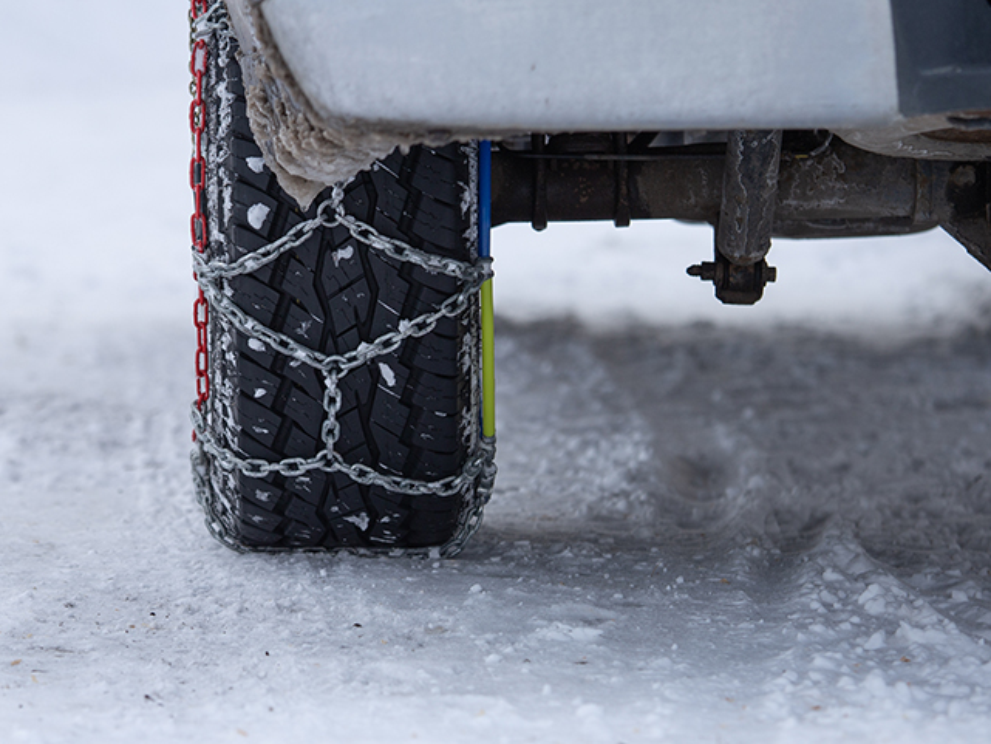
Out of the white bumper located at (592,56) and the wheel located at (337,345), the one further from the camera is the wheel.
